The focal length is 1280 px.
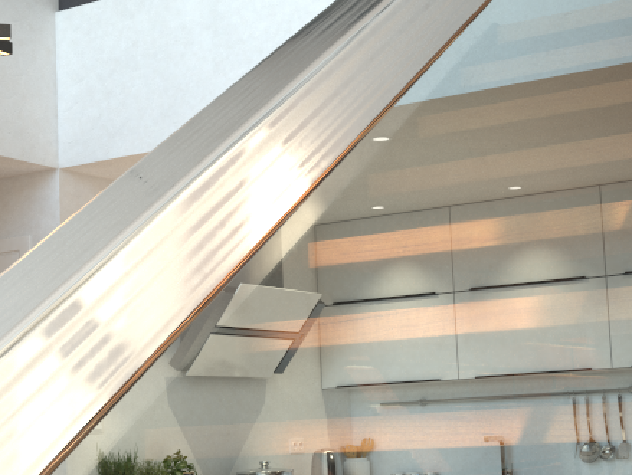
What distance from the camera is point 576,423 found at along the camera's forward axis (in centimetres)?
46

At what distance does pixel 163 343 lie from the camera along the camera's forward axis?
0.82ft

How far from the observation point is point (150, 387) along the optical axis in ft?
0.84

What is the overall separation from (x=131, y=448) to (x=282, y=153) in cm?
8

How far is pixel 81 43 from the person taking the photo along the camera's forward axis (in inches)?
222

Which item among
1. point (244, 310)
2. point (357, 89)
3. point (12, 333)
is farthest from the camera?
point (357, 89)

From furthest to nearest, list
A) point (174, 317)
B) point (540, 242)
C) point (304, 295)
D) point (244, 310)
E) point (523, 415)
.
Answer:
point (540, 242) → point (523, 415) → point (304, 295) → point (244, 310) → point (174, 317)

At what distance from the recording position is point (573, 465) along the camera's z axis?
0.45 metres

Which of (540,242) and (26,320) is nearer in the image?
(26,320)

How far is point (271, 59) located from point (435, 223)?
8 centimetres

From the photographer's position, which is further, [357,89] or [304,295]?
[357,89]

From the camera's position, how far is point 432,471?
1.17 ft

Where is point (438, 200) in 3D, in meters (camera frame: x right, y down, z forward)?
(0.04, -0.01, 0.38)

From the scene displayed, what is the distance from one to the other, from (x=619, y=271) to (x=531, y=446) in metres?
0.13

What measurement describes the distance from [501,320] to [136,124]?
16.8ft

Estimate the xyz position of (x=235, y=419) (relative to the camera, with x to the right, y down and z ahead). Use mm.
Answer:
(-18, 40, 281)

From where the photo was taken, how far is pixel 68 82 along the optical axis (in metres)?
5.67

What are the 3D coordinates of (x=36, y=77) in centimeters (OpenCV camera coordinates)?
(-119, -68, 560)

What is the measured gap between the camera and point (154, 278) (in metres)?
0.25

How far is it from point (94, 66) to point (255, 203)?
5.44 meters

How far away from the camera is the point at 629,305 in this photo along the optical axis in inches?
20.8

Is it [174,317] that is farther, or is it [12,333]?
[174,317]

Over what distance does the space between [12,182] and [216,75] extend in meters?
1.16
